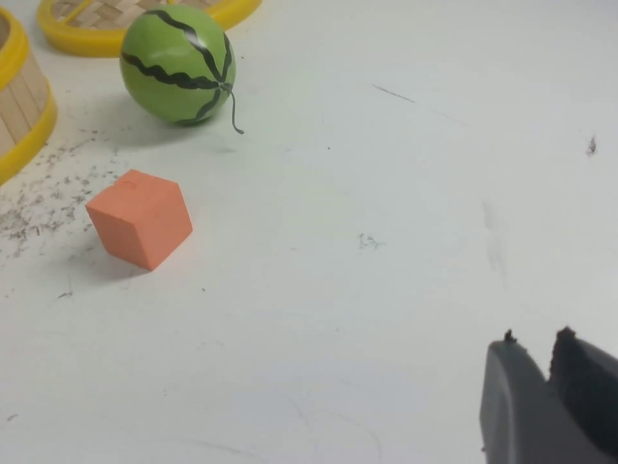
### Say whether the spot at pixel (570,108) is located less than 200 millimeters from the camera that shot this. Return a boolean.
False

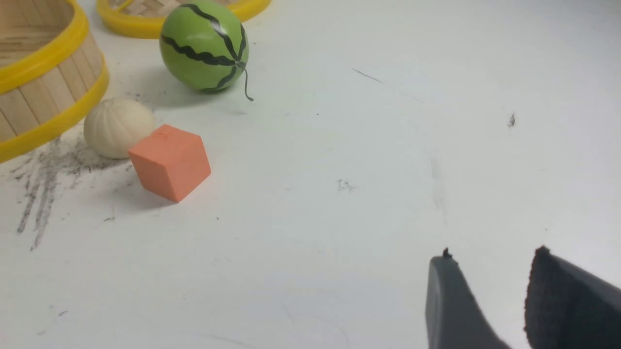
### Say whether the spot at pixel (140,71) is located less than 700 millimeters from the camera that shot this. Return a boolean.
True

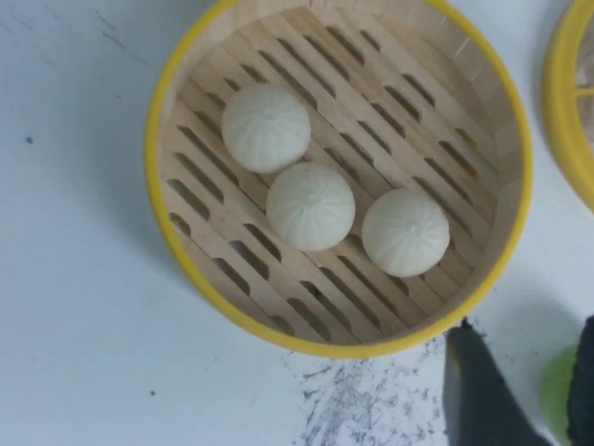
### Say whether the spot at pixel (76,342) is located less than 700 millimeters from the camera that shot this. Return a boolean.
True

